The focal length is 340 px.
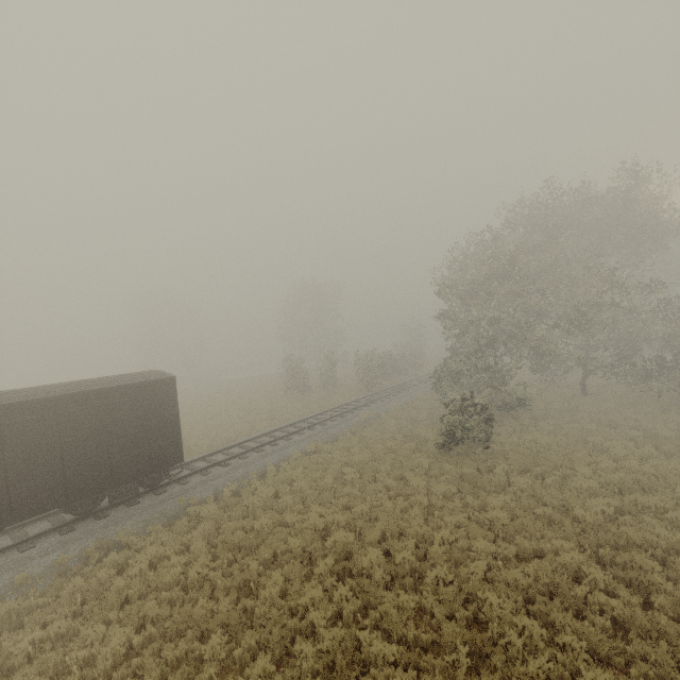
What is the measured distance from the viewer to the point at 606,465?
13367 mm

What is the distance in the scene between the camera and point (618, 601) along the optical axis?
24.7ft

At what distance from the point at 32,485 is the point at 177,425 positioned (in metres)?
4.71

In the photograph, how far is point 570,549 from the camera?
9.31m

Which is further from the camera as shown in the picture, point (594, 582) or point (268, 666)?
point (594, 582)

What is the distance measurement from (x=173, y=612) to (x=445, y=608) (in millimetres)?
6482

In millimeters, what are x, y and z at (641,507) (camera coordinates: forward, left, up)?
(10766, -9538, -5299)

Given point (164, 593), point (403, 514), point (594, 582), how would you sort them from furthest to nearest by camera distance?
point (403, 514)
point (164, 593)
point (594, 582)

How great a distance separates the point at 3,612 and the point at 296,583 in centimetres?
728

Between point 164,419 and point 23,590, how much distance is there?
236 inches

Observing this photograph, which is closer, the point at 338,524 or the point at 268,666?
the point at 268,666

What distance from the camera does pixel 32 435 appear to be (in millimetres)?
10695

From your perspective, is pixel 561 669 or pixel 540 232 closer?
pixel 561 669

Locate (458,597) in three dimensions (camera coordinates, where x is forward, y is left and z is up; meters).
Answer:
(8.11, -2.83, -6.15)

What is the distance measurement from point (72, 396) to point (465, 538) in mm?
13644

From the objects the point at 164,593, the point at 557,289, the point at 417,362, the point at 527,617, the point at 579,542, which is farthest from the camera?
the point at 417,362

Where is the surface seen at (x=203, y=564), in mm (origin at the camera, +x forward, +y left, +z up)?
(9852, 3956, -6511)

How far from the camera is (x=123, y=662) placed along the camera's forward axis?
7.42 m

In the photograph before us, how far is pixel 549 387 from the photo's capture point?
28.3 meters

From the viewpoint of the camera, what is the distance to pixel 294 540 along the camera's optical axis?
10477 millimetres

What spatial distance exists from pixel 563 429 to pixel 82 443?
21.2 metres
